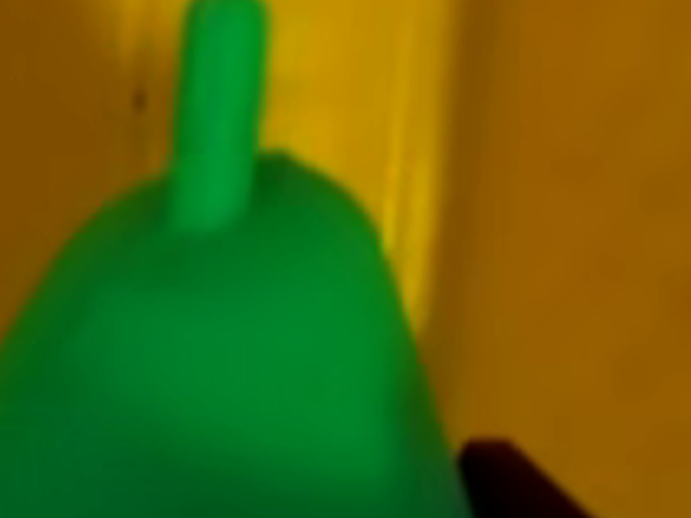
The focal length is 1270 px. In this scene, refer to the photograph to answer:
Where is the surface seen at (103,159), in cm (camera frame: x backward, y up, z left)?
(-21.7, 1.7, 4.2)

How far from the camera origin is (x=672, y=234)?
0.191 meters

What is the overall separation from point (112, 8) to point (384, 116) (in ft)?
0.171

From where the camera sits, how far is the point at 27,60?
21.1 cm

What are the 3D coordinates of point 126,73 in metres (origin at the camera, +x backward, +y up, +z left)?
(-0.215, 0.032, 0.037)

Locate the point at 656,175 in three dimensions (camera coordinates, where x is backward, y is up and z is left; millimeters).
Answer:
(-195, 13, -49)

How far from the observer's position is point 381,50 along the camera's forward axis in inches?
8.87

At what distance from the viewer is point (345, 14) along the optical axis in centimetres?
22.2

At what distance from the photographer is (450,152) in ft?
0.759

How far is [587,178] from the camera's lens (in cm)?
20.8

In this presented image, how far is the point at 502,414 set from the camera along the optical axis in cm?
23.0

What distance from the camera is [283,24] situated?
0.719 feet

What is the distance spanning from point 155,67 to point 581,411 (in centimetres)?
9.3

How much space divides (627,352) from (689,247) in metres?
0.022

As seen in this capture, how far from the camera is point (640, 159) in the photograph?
0.197m
